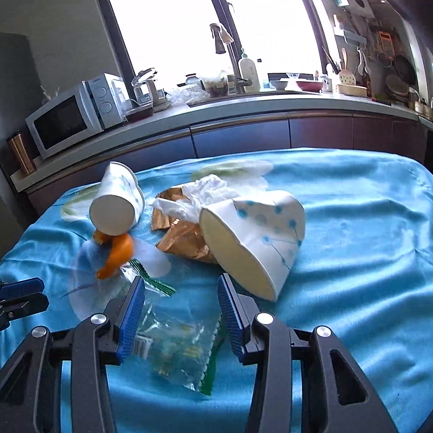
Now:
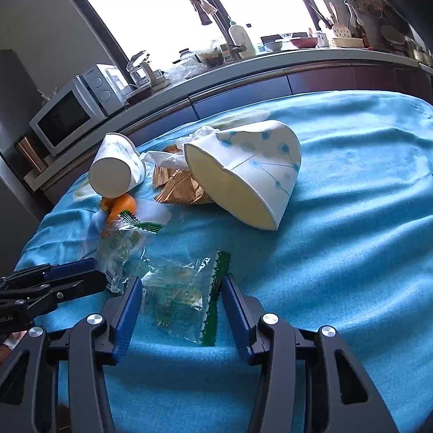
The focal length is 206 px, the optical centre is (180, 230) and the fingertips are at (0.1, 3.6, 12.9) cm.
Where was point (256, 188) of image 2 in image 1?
[265, 268]
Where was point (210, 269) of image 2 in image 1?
[212, 329]
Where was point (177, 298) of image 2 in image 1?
[179, 350]
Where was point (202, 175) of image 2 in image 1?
[214, 241]
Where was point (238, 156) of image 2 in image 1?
[252, 230]
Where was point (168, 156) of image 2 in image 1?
[178, 207]
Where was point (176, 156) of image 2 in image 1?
[186, 210]
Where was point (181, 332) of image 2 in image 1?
[182, 380]
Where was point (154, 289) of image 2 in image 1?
[158, 341]
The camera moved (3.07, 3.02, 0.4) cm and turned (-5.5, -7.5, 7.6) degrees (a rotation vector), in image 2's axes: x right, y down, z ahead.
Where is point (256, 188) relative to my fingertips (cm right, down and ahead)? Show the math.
Match in image 1: (265, 268)
Lens distortion: too large to triangulate
Depth ≈ 12.0 cm
Right of the camera ≈ 4.8 cm
Down from the camera ≈ -2.6 cm
Offset = (right, down, depth) - fingertips = (4.8, -2.6, 12.0) - (0.1, 3.6, 12.9) = (4.7, -6.2, -0.9) cm
If I closed now, would that point be between the fingertips? no
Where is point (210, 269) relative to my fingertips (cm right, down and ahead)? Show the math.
Match in image 1: (212, 329)
Lens distortion: too large to triangulate
Depth ≈ 13.1 cm
Right of the camera = (x - centre x) · depth / focal length = (210 - 180) · 13.1 / 206 = 1.9 cm
Down from the camera = (y - centre y) · depth / focal length = (269 - 230) · 13.1 / 206 = 2.5 cm
Offset = (right, down, depth) - fingertips = (1.9, 2.5, 13.1) - (0.1, 3.6, 12.9) = (1.8, -1.1, 0.2) cm
If I closed now, would that point be between the fingertips? maybe
